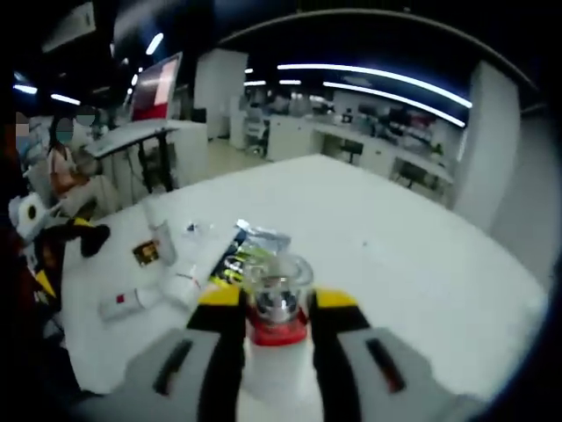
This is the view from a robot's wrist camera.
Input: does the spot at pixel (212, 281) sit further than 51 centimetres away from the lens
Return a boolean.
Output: false
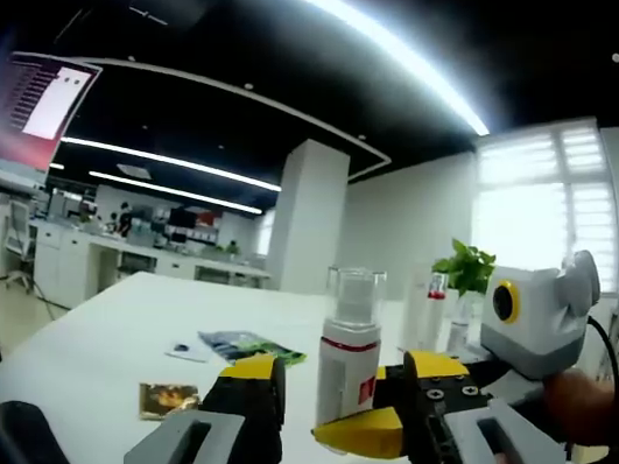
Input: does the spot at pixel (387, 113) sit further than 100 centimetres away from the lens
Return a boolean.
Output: true
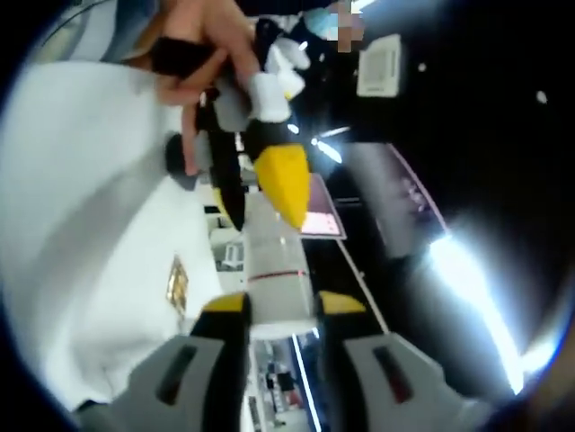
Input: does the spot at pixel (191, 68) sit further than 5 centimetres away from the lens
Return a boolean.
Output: true
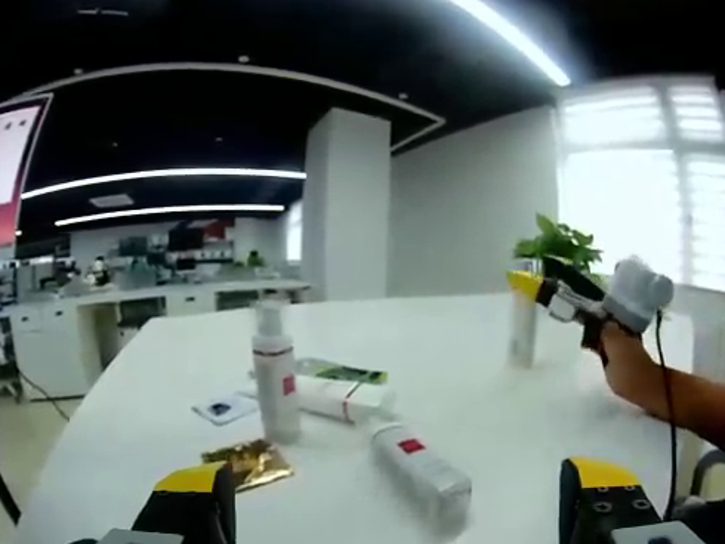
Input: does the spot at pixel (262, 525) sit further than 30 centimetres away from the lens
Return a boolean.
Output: false
